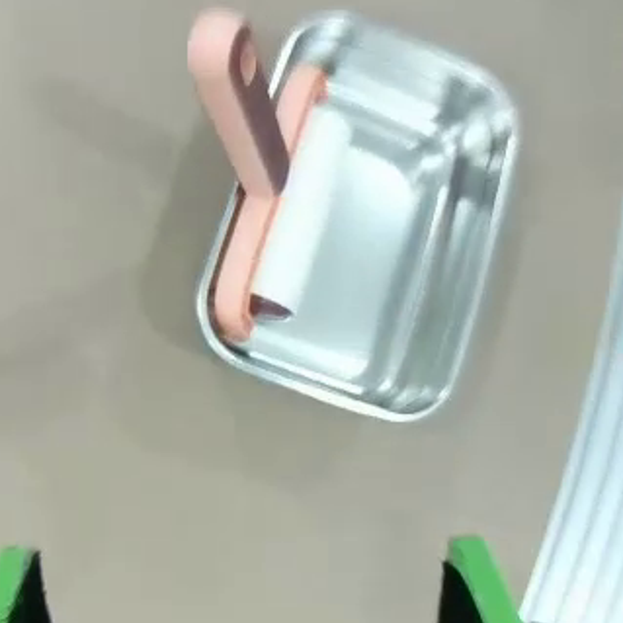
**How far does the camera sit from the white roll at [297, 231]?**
32.2 centimeters

